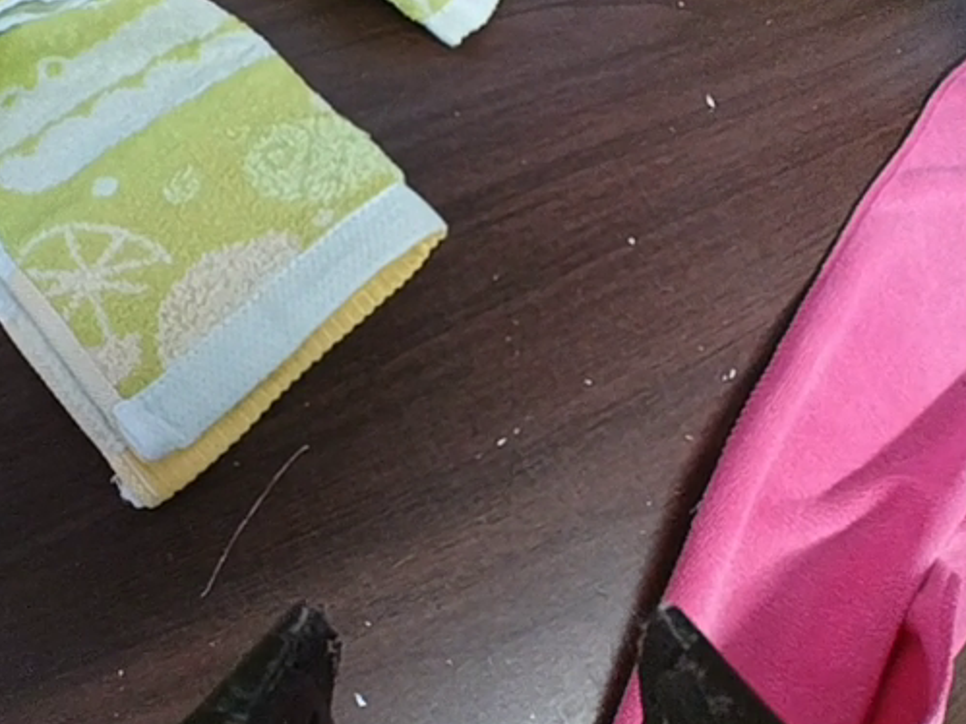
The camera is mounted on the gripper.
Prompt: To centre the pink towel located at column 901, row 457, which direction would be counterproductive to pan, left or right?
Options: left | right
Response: left

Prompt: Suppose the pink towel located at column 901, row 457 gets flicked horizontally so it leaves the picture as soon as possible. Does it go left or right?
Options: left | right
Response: right

